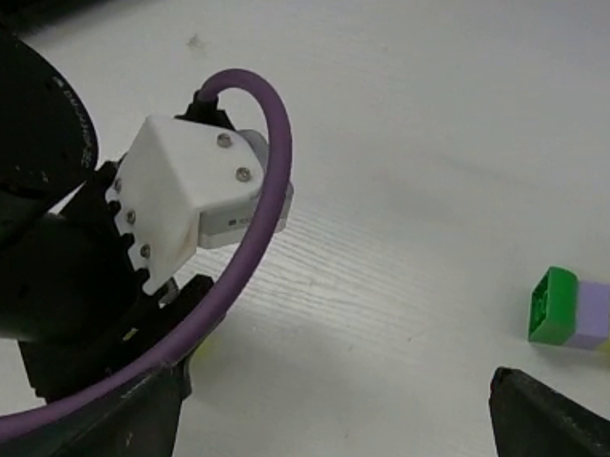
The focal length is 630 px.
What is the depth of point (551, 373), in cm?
36.8
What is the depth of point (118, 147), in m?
0.442
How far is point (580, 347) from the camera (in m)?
0.366
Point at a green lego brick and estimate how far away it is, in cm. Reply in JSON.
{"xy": [554, 296], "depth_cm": 33.6}
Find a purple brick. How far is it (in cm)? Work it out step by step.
Position in the image: (594, 294)
Edges: (585, 348), (599, 282)
Size in pixels = √((599 − 585)² + (348 − 282)²) = 67 px
True size ≈ 3.8 cm
Distance from the camera = focal length × true size ÷ size in pixels = 630 × 3.8 ÷ 67 = 35.7 cm
